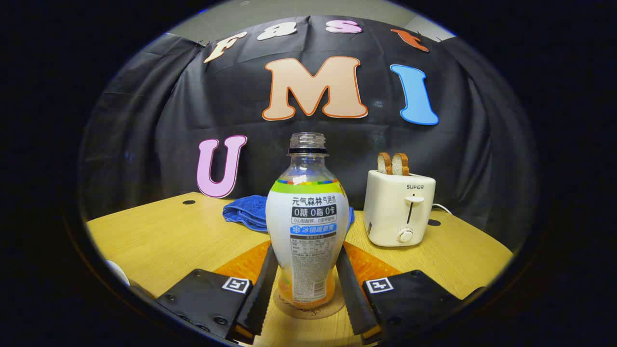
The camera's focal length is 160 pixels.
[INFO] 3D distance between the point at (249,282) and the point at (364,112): 55.7 cm
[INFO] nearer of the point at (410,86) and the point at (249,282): The point at (249,282)
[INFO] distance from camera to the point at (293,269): 9.6 cm
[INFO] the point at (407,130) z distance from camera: 43.7 cm
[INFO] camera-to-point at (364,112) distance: 46.2 cm
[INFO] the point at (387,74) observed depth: 40.9 cm
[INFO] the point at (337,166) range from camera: 52.2 cm
